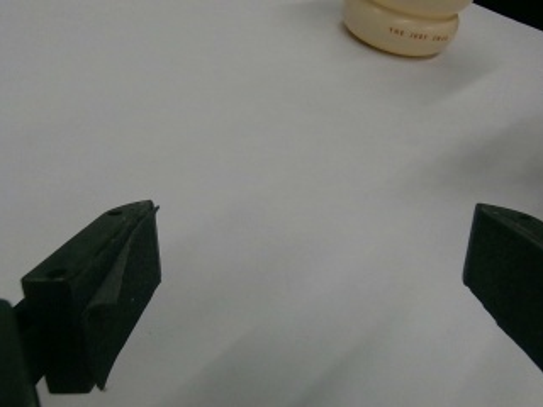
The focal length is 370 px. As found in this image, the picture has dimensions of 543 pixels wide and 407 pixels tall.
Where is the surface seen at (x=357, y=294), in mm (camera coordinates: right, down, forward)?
(35, 37, 150)

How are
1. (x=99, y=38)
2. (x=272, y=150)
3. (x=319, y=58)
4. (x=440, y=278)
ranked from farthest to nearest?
(x=319, y=58)
(x=99, y=38)
(x=272, y=150)
(x=440, y=278)

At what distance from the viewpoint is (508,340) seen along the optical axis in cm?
14.6

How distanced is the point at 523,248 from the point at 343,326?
7.9 centimetres

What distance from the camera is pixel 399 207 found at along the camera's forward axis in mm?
188

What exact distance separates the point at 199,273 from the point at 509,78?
32.4 centimetres

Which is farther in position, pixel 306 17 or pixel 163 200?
pixel 306 17

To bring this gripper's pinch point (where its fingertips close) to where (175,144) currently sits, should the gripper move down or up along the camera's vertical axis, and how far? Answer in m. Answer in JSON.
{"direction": "up", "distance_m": 0.038}

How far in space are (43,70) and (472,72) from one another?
12.89 inches

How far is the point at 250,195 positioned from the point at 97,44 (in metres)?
0.171

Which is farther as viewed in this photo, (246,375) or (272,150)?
(272,150)

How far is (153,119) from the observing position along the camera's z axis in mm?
207

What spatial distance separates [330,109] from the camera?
0.242 meters

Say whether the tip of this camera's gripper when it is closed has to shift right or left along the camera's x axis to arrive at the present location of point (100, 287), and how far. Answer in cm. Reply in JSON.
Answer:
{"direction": "left", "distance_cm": 4.3}

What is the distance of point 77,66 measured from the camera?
232 millimetres

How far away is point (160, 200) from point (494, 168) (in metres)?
0.198

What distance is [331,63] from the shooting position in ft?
0.938

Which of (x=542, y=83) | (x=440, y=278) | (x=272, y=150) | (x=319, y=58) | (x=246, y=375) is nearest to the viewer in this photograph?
(x=246, y=375)

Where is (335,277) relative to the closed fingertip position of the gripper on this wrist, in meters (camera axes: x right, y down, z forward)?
(0.016, 0.023, 0.041)

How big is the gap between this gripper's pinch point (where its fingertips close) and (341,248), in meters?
0.057

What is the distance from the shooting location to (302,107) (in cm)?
23.8

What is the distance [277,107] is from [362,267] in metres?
0.121

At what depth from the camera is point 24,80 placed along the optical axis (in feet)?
0.703

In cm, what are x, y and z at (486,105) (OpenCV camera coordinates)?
(16.4, -7.5, 27.8)

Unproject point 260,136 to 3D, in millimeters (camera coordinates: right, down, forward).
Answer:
(-6, -38, 212)

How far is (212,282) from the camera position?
0.472 feet

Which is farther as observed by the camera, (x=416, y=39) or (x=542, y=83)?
(x=542, y=83)
